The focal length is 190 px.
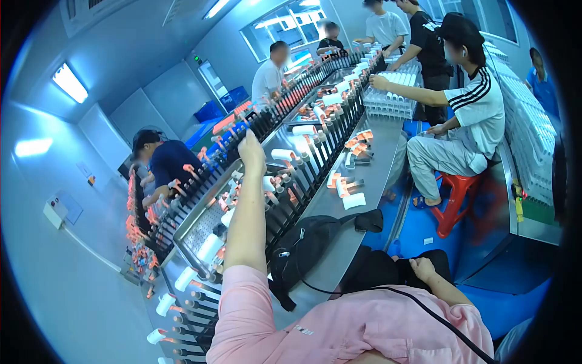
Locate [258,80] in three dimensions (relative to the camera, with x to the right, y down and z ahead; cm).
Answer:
(-24.6, -97.5, 165.1)

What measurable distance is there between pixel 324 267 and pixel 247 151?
402 millimetres

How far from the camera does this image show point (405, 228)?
114.4 cm

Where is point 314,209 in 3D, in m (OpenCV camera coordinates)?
(0.117, 0.113, 0.682)

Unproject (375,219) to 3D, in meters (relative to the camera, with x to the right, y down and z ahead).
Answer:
(0.294, 0.129, 0.534)

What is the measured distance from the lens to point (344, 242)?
21.22 inches

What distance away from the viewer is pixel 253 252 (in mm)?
333

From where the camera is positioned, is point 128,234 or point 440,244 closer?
point 128,234

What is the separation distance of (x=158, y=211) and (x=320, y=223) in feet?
4.425

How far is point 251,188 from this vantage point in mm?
402

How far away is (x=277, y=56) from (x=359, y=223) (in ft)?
5.858

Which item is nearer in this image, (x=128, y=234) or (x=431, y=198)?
(x=128, y=234)

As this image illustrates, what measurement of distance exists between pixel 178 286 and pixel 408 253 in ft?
4.173

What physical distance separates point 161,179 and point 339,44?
8.091 feet

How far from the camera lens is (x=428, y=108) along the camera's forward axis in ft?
3.541

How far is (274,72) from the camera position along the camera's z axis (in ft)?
5.373

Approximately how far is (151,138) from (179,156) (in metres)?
0.871

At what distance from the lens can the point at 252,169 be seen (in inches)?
16.44

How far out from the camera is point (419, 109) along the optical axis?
146.7cm

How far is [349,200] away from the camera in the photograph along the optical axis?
0.606m
